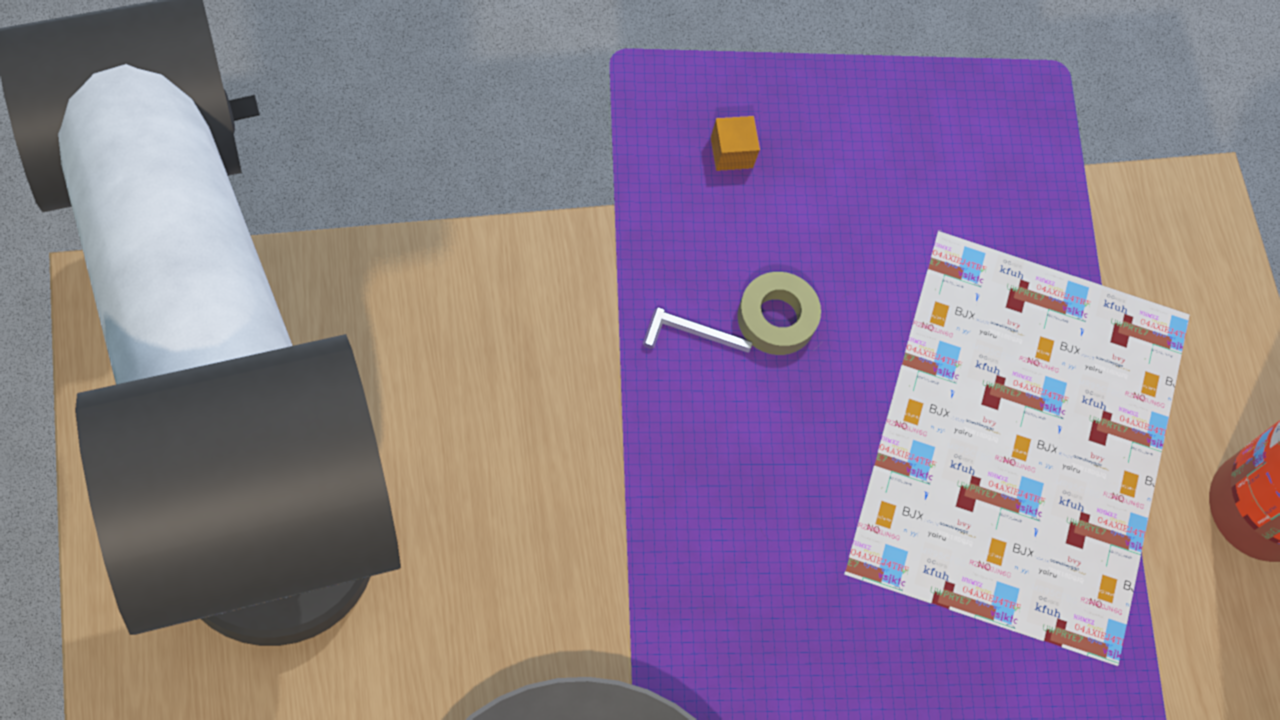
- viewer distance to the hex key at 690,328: 1.34 metres
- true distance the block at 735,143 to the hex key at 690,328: 0.15 metres
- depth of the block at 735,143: 1.38 metres
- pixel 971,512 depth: 1.32 metres
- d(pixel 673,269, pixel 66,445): 0.47 metres
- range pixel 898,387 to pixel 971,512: 0.11 metres
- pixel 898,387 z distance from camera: 1.35 metres
